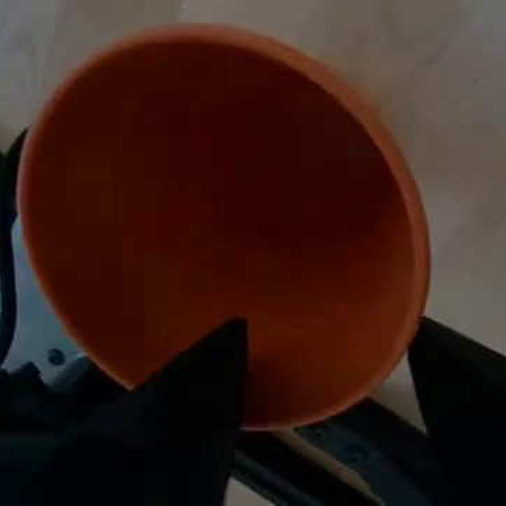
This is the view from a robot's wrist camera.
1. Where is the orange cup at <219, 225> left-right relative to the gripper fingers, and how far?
1.2 in left to line up with the orange cup at <219, 225>.
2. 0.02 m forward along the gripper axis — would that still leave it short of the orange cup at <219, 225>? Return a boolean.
True
